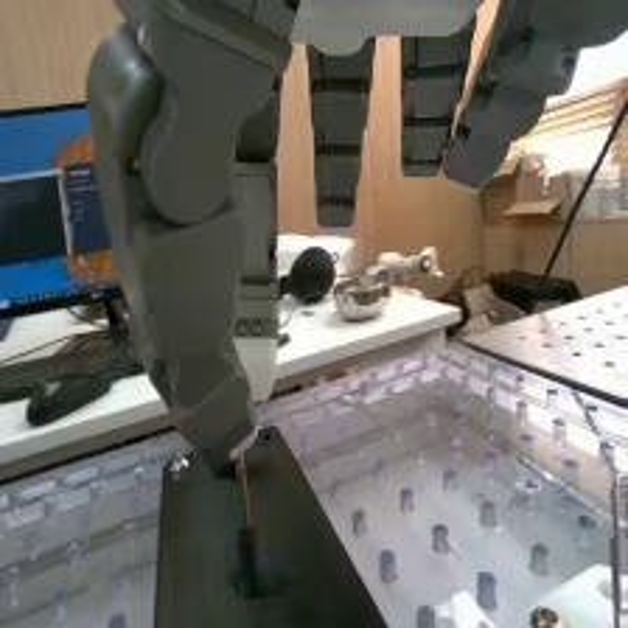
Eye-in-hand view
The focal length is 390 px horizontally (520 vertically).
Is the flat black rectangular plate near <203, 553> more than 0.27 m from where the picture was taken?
No
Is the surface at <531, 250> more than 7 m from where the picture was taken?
No
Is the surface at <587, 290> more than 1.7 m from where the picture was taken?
Yes
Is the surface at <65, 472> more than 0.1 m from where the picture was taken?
Yes
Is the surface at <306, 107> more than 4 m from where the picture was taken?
No
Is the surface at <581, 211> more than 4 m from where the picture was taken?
No
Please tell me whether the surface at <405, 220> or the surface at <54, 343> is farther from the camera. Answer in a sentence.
Between the surface at <405, 220> and the surface at <54, 343>, the more distant from the lens is the surface at <405, 220>.
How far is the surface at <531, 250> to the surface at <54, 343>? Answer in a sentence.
The distance of the surface at <531, 250> from the surface at <54, 343> is about 2.92 m.
